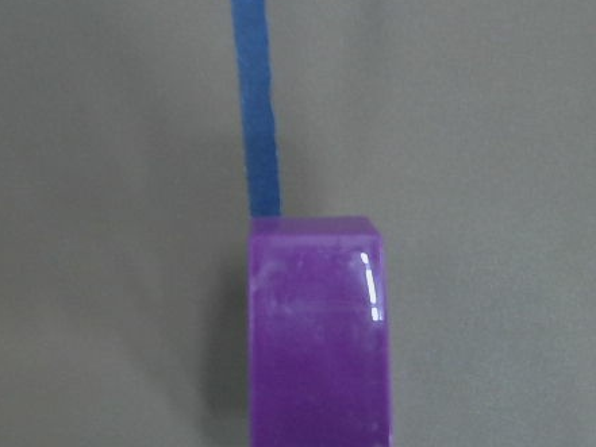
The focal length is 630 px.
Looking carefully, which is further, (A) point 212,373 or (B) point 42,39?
(A) point 212,373

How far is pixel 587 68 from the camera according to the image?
18.5cm

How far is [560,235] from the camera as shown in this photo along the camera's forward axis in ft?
0.639

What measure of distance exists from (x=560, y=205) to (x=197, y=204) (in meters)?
0.109

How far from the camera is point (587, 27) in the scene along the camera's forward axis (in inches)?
7.18

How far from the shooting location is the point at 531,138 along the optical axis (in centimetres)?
18.8

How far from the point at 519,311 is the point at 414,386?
41 mm

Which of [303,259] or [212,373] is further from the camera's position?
[212,373]

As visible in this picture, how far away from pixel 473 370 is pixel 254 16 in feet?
0.420

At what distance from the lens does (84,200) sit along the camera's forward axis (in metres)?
0.186

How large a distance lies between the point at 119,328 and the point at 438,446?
0.109 m

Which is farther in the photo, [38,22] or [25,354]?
[25,354]

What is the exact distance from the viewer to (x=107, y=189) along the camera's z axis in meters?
0.185

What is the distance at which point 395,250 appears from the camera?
0.635 ft

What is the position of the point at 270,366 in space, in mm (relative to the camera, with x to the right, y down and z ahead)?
(-6, 31, 137)

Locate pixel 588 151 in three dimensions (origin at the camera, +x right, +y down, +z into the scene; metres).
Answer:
(0.086, -0.021, 0.190)

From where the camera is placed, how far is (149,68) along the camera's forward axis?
17.9 centimetres

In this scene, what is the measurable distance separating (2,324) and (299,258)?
0.109 meters

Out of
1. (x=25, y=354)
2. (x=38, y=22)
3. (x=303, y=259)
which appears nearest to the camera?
(x=303, y=259)

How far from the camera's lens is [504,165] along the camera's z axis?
19.0cm

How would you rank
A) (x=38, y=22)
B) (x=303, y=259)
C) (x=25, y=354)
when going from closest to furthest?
(x=303, y=259) → (x=38, y=22) → (x=25, y=354)

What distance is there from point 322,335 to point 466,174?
79 mm

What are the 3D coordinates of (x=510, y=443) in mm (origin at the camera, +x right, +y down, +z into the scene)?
(68, 71, 208)
